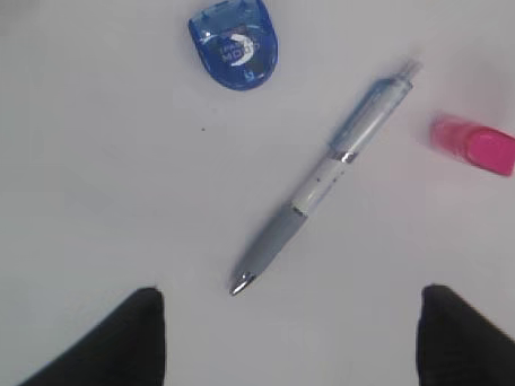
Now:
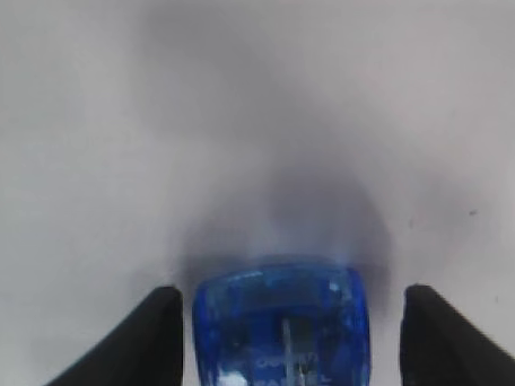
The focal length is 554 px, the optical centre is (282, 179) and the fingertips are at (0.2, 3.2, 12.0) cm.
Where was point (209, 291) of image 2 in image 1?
[194, 19]
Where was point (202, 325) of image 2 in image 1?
[195, 34]
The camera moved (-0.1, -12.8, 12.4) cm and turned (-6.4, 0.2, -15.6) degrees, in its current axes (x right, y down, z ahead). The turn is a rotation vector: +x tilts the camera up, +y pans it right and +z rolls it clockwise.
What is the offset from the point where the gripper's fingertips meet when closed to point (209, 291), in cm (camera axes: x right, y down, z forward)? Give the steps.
Same point in image 1: (194, 19)
Lens distortion: small
Corrected for the turn = (194, 19) rotated by (6.4, -0.2, 15.6) degrees = (245, -69)
Parallax in y = -69 - 291 = -360 px
Pixels from centre = -69 - 179 = -248 px
Depth = (focal length * move down - pixels from centre * move ahead) / parallax = (554 * (-12.8) - (-248) * 12.4) / (-360) = (-7091.2 - (-3075.2)) / (-360) = -4016 / (-360) = 11.2 cm
Right of the camera = (x - centre x) * depth / focal length = (209 - 282) * 11.2 / 554 = -1.5 cm
Down from the camera = (y - centre y) * depth / focal length = (291 - 179) * 11.2 / 554 = 2.3 cm
From the fingertips = (right, down, depth) - fingertips = (-1.5, 2.3, 11.2) - (0.2, 3.2, 12.0) = (-1.7, -0.9, -0.8) cm
Would closing now pinch that exact spot? maybe
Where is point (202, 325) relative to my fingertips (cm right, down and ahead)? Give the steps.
Same point in image 1: (195, 34)
Lens distortion: small
Corrected for the turn = (195, 34) rotated by (6.4, -0.2, 15.6) degrees = (242, -53)
Parallax in y = -53 - 325 = -378 px
Pixels from centre = -53 - 179 = -232 px
Depth = (focal length * move down - pixels from centre * move ahead) / parallax = (554 * (-12.8) - (-232) * 12.4) / (-378) = (-7091.2 - (-2876.8)) / (-378) = -4214.4 / (-378) = 11.1 cm
Right of the camera = (x - centre x) * depth / focal length = (202 - 282) * 11.1 / 554 = -1.6 cm
Down from the camera = (y - centre y) * depth / focal length = (325 - 179) * 11.1 / 554 = 2.9 cm
From the fingertips = (right, down, depth) - fingertips = (-1.6, 2.9, 11.1) - (0.2, 3.2, 12.0) = (-1.8, -0.3, -0.9) cm
Would closing now pinch that exact spot? yes
